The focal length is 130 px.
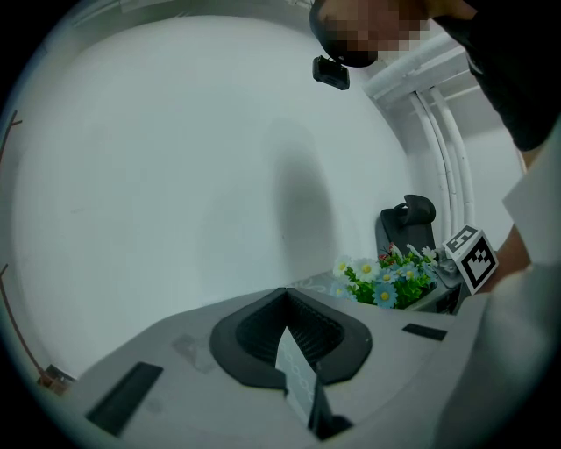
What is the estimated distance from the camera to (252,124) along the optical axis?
0.38 meters

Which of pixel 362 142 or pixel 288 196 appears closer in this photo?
pixel 288 196

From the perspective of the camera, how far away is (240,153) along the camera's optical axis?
1.205ft

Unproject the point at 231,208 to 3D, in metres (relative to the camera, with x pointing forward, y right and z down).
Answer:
(0.354, -0.137, -0.043)

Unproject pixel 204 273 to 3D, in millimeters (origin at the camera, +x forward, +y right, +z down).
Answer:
(317, -207, 134)

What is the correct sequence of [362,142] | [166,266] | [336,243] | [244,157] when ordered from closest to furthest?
1. [166,266]
2. [244,157]
3. [336,243]
4. [362,142]

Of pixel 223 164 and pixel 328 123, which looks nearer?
pixel 223 164

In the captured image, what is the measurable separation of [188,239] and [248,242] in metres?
0.17

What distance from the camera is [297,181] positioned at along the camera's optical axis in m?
0.44

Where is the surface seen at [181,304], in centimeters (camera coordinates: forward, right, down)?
(28.3, -27.7, 22.6)

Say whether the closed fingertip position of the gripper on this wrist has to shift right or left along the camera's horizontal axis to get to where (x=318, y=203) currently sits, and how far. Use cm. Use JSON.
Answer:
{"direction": "right", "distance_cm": 12.7}

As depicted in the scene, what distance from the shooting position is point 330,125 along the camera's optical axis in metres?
0.53

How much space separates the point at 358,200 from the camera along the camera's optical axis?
1.834 ft

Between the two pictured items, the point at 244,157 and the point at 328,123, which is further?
the point at 328,123

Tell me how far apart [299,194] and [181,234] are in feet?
1.23

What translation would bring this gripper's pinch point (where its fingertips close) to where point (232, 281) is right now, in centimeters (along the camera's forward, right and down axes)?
(23.3, -14.4, 10.9)

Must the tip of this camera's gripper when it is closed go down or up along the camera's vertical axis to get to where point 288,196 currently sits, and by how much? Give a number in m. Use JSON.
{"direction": "up", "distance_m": 0.140}

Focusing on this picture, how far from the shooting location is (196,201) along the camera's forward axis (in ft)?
1.04

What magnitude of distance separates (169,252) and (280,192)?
0.36 meters

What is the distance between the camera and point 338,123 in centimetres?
55.4

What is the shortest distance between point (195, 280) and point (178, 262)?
2.55 inches

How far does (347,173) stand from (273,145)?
1.159ft

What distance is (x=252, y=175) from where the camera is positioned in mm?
378

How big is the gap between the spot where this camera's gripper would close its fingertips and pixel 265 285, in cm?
30.4

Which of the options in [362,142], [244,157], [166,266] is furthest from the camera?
[362,142]

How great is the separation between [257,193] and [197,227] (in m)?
0.19

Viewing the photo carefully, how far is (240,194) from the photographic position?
0.36 meters
